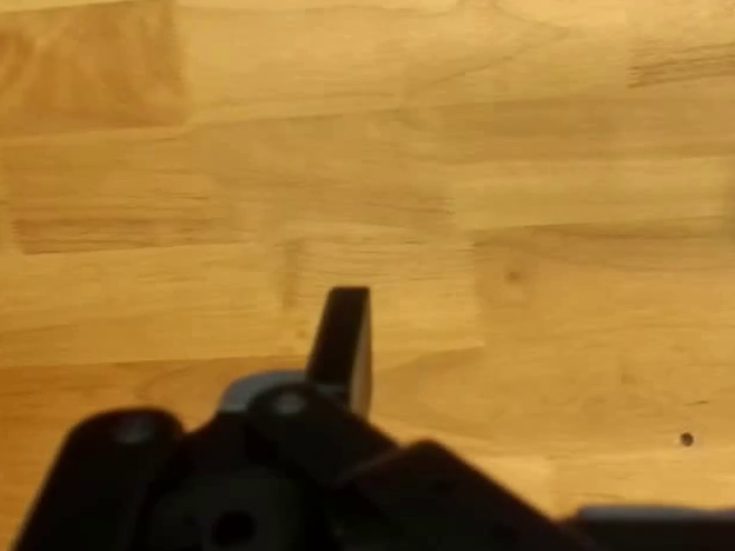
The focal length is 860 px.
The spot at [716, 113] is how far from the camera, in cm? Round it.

48 centimetres

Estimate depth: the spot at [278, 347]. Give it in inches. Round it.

23 inches

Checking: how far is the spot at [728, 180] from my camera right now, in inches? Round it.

19 inches

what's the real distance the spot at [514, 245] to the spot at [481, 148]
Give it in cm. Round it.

6 centimetres

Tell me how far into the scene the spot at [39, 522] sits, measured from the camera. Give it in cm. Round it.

10 centimetres

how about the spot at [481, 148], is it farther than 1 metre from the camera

nope

